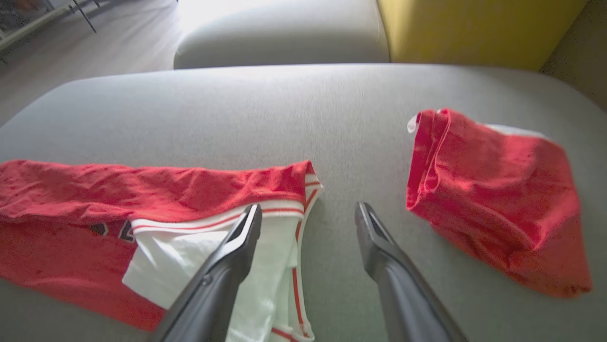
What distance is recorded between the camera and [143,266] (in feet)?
0.631

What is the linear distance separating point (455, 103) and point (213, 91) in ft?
1.208

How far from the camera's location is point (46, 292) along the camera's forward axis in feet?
0.700

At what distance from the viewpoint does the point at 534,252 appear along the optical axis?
16.8cm

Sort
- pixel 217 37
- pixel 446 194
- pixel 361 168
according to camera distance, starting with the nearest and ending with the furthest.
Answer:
pixel 446 194
pixel 361 168
pixel 217 37

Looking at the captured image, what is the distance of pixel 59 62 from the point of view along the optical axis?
145.5cm

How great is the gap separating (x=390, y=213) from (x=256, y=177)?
0.138 meters

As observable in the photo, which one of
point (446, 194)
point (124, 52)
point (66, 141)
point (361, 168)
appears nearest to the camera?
point (446, 194)

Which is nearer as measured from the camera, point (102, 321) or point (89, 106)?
point (102, 321)

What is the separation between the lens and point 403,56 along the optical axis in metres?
0.532

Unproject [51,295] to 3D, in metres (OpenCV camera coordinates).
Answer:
(-0.244, 0.121, 0.213)

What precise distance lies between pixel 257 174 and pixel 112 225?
16.4 cm

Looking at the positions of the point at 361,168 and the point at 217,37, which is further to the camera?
the point at 217,37

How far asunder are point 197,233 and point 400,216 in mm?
191

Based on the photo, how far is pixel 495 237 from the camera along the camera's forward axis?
0.596ft

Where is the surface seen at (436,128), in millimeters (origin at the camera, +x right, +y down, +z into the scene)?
(132, -42, 232)

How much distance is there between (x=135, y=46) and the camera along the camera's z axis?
1471 mm

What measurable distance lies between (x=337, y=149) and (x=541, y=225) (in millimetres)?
194

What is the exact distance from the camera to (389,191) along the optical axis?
245 mm

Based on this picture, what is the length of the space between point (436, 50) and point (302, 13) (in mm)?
356

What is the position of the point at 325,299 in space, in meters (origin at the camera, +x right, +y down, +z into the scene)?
(0.019, 0.109, 0.198)

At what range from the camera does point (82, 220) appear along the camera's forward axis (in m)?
0.235

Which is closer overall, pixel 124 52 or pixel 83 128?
pixel 83 128
